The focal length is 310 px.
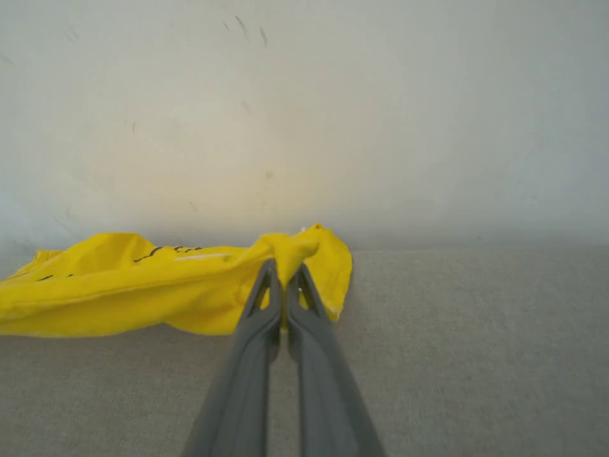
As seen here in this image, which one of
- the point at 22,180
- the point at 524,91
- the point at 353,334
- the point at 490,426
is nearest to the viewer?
the point at 490,426

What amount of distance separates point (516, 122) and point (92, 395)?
18.14 inches

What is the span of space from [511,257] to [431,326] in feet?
0.40

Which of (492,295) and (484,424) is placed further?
(492,295)

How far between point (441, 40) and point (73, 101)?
0.39 metres

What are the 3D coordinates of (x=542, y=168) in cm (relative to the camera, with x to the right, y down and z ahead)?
(26.1, -6.6, 35.4)

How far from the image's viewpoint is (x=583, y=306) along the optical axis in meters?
0.26

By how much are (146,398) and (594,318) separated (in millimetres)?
356

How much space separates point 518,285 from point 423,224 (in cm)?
15.8

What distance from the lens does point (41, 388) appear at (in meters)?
0.25

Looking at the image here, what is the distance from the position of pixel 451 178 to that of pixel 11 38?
502mm

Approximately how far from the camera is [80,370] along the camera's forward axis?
0.26 meters

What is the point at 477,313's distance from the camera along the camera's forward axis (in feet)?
0.87

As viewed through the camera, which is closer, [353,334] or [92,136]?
[353,334]

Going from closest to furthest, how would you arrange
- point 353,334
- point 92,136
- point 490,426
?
point 490,426
point 353,334
point 92,136

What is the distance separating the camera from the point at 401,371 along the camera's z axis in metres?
0.23

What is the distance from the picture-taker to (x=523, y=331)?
24.8 centimetres

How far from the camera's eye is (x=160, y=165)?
393 mm

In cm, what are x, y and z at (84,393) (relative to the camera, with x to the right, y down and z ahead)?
(-18.1, 13.6, 24.1)

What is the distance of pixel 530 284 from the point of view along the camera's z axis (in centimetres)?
28.3

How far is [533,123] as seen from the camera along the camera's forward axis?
31.9 centimetres

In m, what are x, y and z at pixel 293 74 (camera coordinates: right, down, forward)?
(-0.011, -0.150, 0.302)

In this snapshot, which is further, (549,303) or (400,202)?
(400,202)
